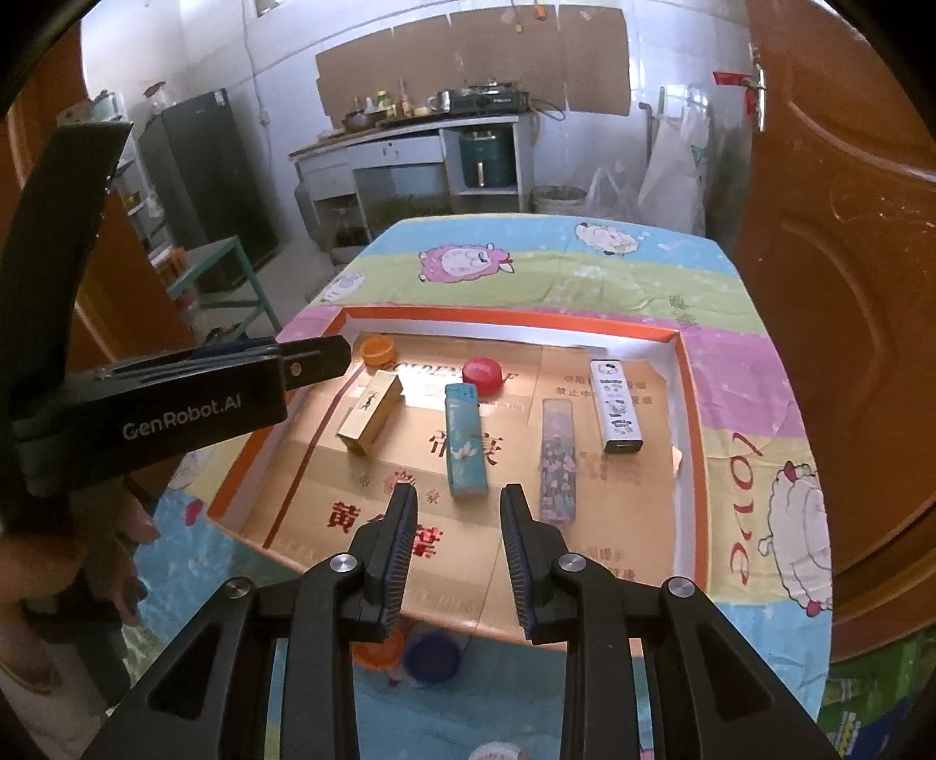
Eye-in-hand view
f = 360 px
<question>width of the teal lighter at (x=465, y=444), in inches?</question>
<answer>1</answer>
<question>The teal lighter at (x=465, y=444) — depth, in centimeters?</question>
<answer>22</answer>
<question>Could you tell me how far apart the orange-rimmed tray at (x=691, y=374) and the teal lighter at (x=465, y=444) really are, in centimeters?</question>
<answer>16</answer>
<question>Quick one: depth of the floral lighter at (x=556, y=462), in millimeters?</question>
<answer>199</answer>
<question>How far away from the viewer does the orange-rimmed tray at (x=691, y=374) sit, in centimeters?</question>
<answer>21</answer>
